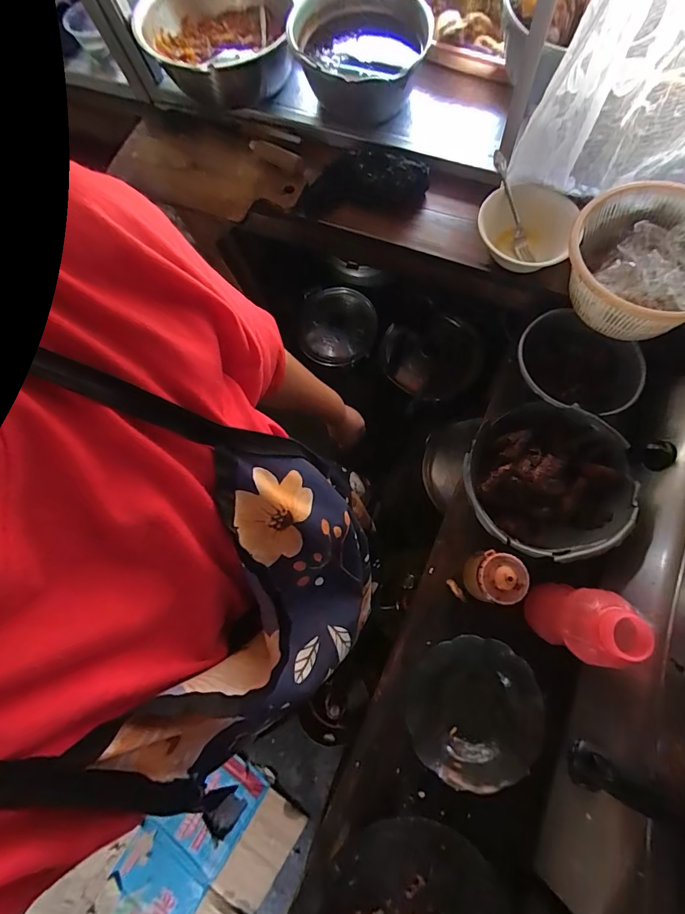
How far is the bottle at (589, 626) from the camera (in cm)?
48.2
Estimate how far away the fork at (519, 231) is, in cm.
65.5
